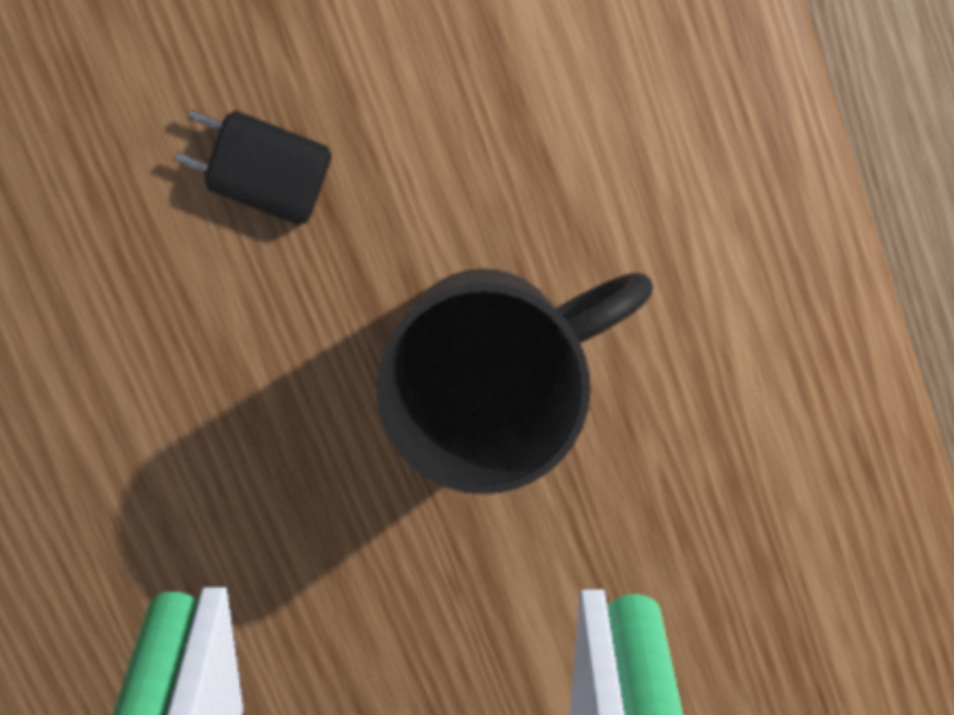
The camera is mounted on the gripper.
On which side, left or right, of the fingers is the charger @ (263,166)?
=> Left
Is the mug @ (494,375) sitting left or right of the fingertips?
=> Right
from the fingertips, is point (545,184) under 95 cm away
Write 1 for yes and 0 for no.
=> 1
